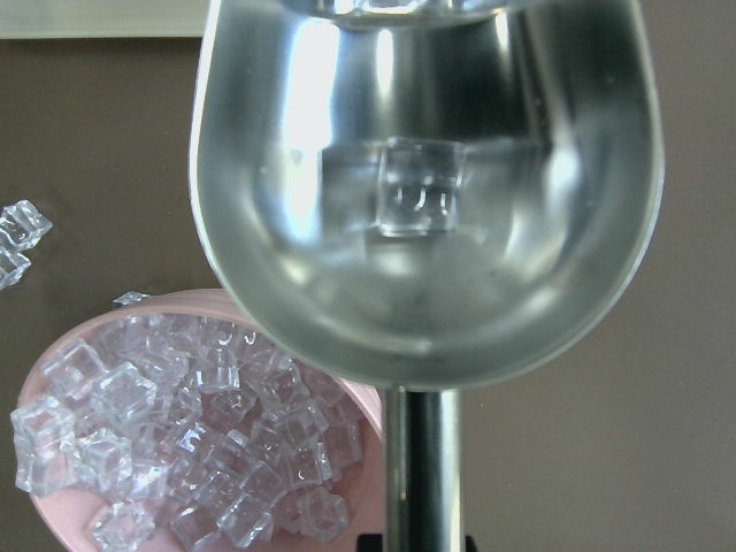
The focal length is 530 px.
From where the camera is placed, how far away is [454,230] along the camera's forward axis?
0.149m

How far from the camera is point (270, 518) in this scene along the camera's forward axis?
1.037ft

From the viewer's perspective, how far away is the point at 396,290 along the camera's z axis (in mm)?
147

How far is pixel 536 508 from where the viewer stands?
0.364m

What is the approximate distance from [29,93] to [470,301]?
11.74 inches

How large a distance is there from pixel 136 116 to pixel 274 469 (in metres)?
0.218

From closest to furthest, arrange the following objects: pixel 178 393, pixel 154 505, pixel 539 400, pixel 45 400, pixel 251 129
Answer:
1. pixel 251 129
2. pixel 45 400
3. pixel 178 393
4. pixel 154 505
5. pixel 539 400

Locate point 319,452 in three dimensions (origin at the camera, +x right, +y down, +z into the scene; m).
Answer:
(-0.028, 0.099, 0.296)

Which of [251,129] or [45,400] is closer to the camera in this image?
[251,129]

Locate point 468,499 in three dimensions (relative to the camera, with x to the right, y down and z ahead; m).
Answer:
(0.069, 0.156, 0.368)

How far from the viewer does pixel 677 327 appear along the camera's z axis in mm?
308

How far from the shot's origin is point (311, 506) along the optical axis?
1.017ft

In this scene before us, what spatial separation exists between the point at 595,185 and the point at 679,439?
0.868ft

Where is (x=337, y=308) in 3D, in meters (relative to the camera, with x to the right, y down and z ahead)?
(-0.009, 0.009, 0.145)

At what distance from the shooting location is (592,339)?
31.7 centimetres

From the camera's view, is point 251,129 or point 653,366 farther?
point 653,366

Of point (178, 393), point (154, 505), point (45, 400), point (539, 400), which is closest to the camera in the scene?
point (45, 400)

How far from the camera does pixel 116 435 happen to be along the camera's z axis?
28.1 centimetres

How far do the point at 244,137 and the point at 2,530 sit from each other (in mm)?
470

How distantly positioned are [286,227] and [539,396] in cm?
24.5

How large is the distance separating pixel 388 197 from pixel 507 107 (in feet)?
0.137

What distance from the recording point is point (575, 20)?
14.2 centimetres

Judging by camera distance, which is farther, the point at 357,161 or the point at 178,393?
the point at 178,393
